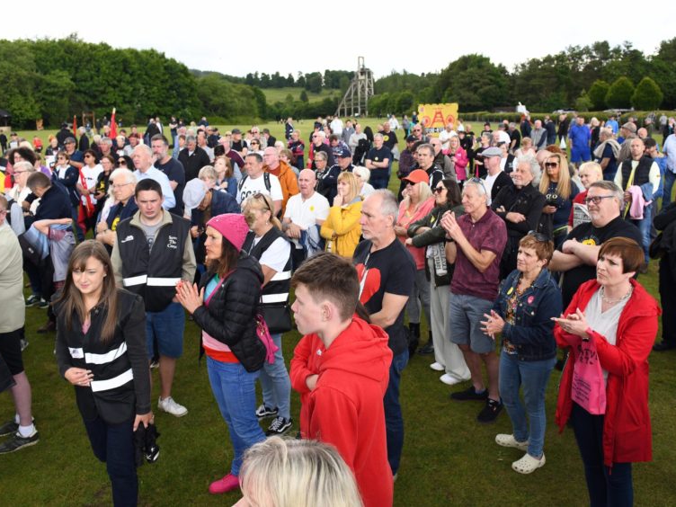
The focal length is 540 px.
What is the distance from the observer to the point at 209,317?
12.2 ft

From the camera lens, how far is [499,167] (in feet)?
26.7

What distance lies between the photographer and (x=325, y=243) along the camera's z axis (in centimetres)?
765

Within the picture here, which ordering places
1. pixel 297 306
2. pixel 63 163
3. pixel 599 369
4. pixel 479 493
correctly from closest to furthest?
1. pixel 297 306
2. pixel 599 369
3. pixel 479 493
4. pixel 63 163

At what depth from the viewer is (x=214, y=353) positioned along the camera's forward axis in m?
3.92

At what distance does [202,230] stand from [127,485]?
451 centimetres

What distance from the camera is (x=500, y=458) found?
4.54 meters

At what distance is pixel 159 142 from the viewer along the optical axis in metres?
9.13

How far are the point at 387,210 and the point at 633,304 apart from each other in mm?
1659

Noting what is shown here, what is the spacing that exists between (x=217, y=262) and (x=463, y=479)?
257 cm

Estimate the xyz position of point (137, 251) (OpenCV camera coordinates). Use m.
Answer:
(-1.79, -0.02, 4.94)

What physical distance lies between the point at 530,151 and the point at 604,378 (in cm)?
776

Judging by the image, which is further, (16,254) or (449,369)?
(449,369)

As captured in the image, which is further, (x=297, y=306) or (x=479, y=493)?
(x=479, y=493)

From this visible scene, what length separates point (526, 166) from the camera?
5.97m

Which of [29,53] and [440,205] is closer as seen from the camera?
[440,205]

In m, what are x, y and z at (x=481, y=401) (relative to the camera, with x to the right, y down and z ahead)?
(1.45, 1.50, 5.47)

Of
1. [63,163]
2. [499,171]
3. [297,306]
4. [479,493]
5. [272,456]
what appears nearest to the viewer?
[272,456]

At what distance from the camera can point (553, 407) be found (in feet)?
17.4

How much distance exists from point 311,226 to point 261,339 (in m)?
3.47

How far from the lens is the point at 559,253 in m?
4.57

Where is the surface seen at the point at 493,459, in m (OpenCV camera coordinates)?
(1.30, 1.73, 4.52)

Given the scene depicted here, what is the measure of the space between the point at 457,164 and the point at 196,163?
6663 millimetres
